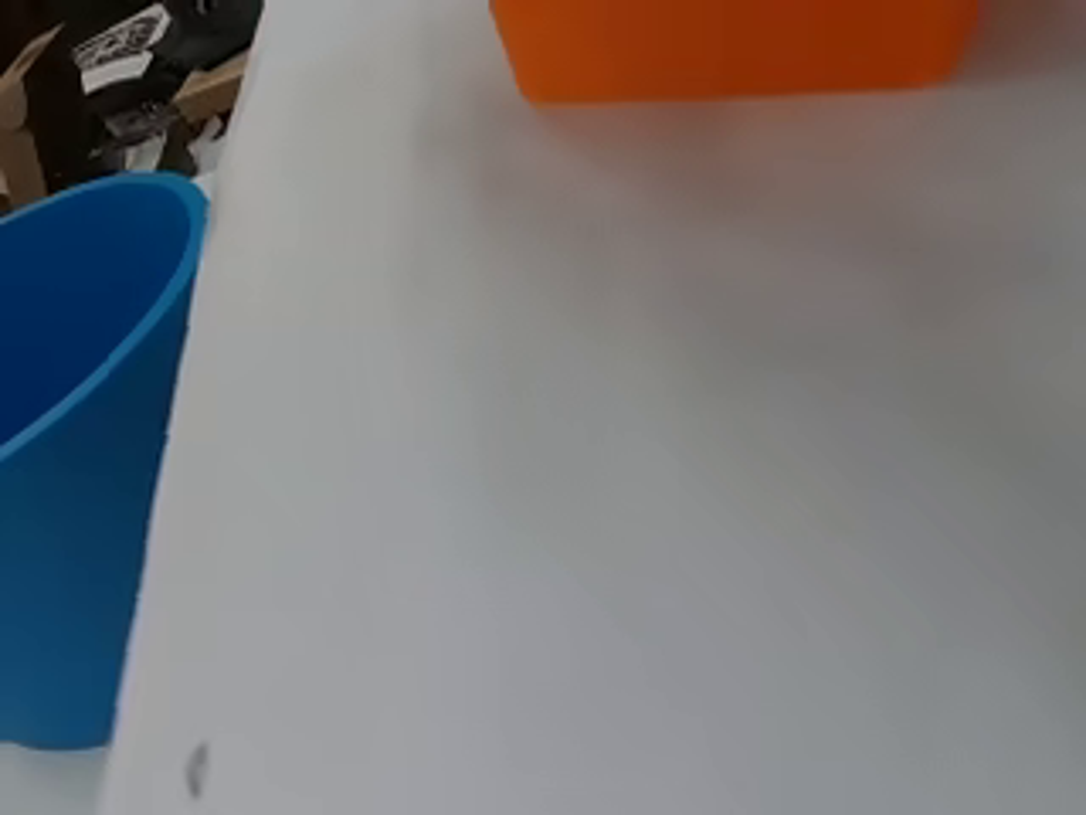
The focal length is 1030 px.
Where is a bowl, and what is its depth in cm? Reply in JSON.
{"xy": [79, 460], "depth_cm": 26.7}
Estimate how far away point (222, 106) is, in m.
1.125
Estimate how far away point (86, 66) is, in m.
1.623
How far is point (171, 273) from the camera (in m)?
0.387
